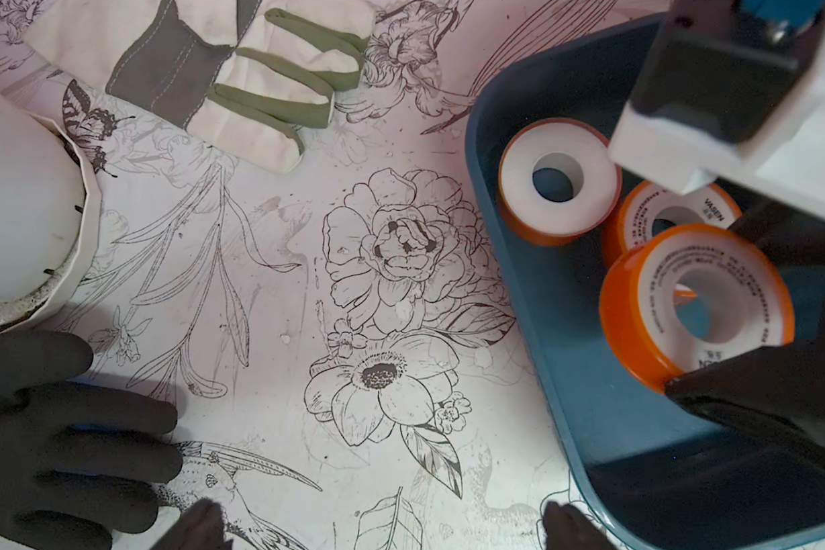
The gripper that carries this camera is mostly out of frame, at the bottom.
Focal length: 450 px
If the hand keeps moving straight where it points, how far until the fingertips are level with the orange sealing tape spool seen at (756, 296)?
Around 9.4 cm forward.
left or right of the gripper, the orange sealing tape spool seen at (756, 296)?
Confirmed: right.
